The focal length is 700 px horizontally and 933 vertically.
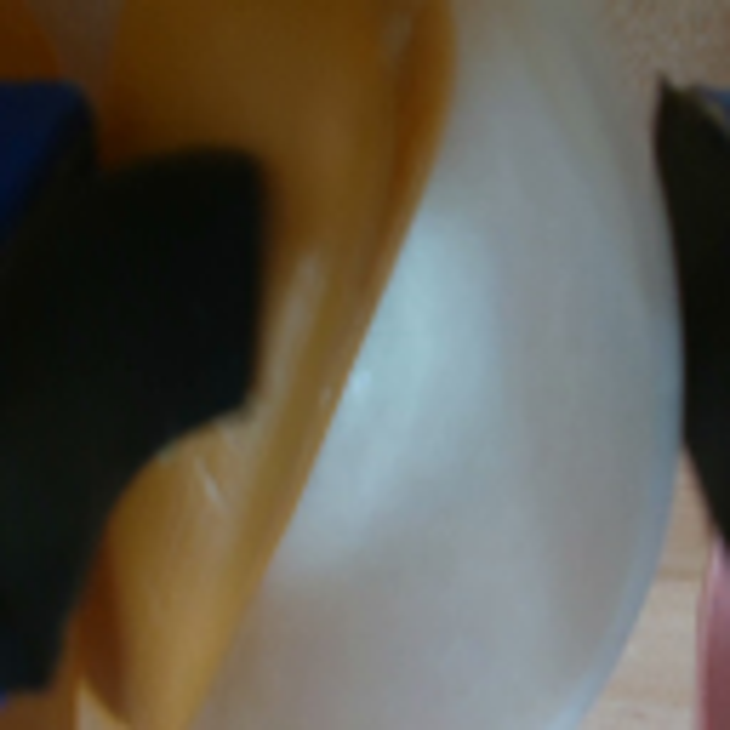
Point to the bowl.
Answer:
(527,430)

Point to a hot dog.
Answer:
(327, 230)

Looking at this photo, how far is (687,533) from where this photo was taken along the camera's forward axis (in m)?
0.143
